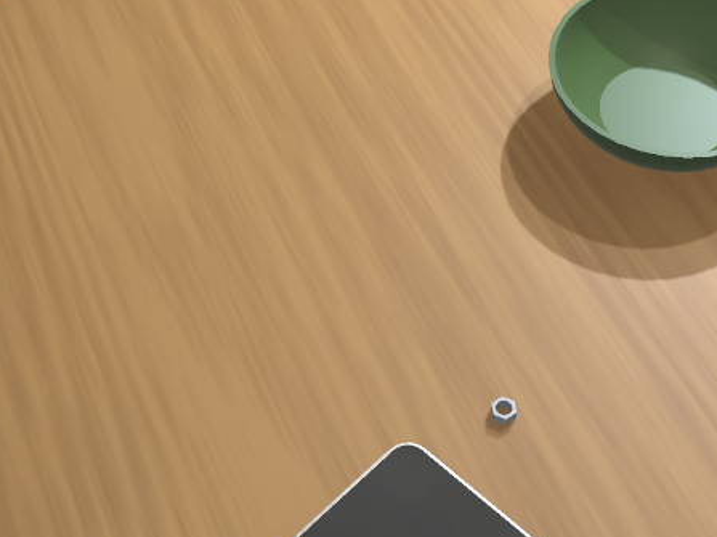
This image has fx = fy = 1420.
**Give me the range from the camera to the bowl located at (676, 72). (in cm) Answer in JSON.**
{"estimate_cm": 70.2}

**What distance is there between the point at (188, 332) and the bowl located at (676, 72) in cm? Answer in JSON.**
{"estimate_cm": 27.4}

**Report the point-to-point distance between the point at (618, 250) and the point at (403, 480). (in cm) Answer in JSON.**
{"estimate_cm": 15.5}

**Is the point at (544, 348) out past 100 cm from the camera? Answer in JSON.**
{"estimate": false}

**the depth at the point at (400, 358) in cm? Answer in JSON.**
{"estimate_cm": 61.1}

